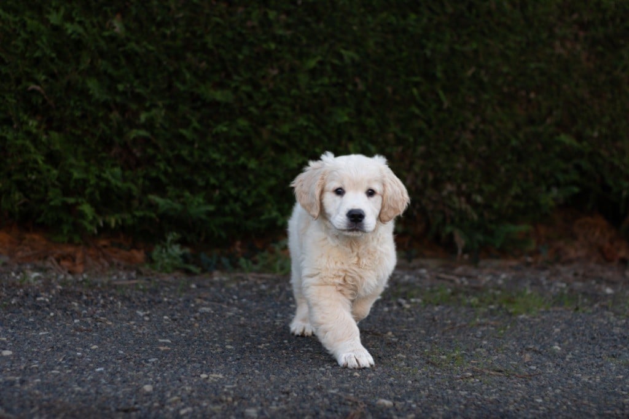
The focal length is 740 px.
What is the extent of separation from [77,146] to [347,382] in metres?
3.70

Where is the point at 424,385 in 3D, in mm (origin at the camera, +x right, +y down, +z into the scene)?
(561, 895, 3762)

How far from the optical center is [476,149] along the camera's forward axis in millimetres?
7555

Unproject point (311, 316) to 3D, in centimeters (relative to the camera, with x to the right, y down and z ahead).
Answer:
(-2, 61, 425)

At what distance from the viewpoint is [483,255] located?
805 centimetres

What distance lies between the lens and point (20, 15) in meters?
6.06

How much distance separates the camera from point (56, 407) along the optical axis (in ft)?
10.2

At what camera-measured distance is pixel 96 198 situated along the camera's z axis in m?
6.40

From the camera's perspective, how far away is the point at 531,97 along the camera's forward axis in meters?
7.70

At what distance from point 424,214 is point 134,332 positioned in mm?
3869

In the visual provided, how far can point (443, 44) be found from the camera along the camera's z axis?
7.29 metres

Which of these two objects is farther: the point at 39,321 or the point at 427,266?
the point at 427,266

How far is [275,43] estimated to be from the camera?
6820 millimetres

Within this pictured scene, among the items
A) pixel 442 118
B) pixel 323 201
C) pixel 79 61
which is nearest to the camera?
pixel 323 201

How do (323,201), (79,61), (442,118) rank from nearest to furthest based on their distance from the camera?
1. (323,201)
2. (79,61)
3. (442,118)

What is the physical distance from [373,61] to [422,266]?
6.93 feet

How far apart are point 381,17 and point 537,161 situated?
2251 millimetres

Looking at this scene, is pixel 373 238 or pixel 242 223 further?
pixel 242 223

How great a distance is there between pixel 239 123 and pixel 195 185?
70cm

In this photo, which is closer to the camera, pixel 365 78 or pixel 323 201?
pixel 323 201

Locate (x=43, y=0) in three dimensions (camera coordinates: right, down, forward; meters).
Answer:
(-2.24, -1.73, 6.12)

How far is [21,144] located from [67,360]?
2838 millimetres

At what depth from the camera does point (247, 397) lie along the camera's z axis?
337 centimetres
